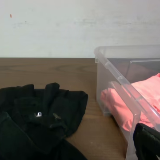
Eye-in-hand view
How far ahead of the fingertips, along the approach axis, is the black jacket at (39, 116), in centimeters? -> 12.2
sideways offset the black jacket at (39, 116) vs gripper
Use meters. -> left 0.039
